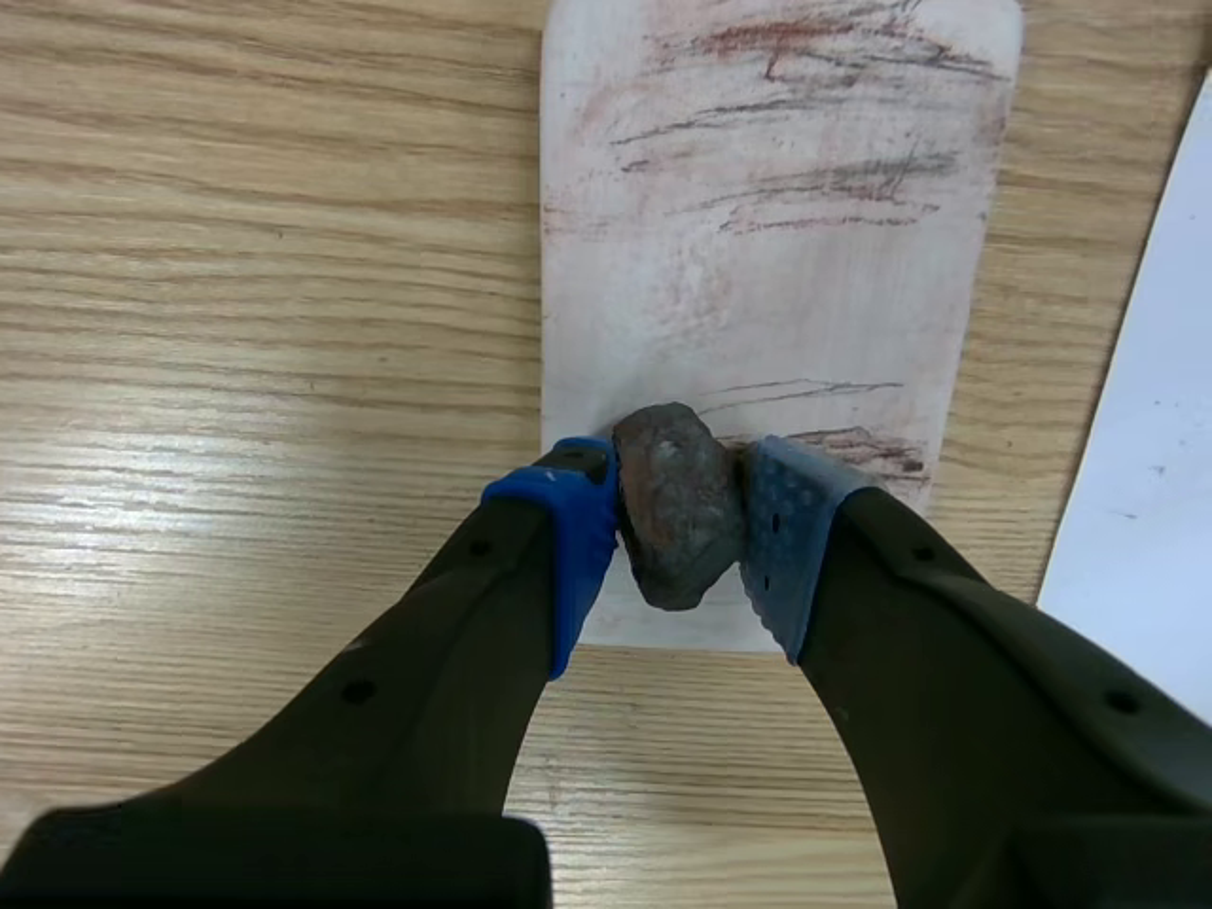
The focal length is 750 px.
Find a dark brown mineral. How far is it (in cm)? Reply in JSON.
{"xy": [669, 489], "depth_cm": 11.7}
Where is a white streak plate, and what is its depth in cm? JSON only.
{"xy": [796, 285], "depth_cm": 9.9}
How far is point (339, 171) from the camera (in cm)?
10.8
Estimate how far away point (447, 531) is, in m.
0.131
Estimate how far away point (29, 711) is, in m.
0.150
